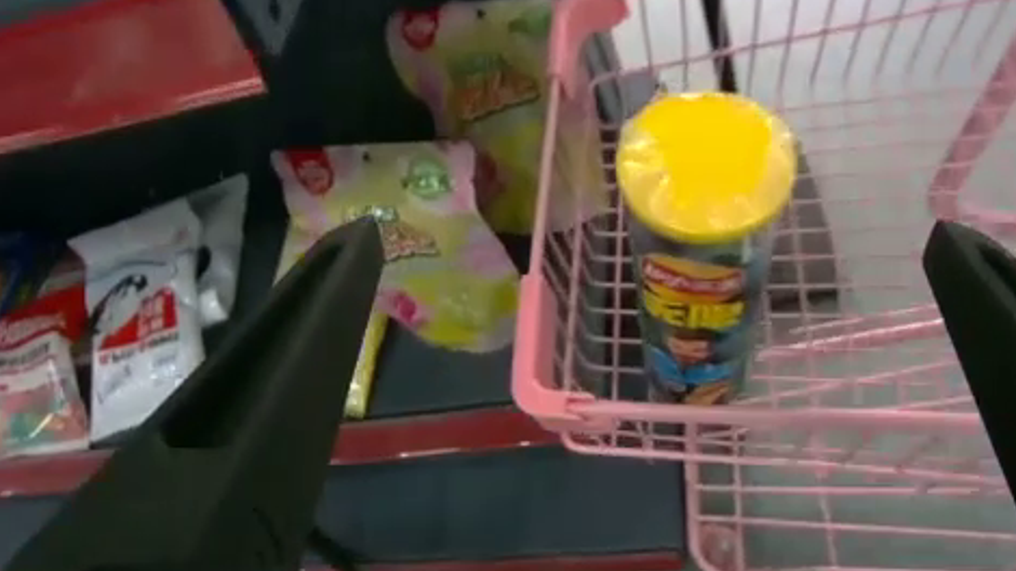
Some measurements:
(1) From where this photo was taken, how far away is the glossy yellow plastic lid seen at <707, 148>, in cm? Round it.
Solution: 27 cm
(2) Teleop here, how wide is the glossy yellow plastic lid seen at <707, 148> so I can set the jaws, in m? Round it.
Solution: 0.07 m
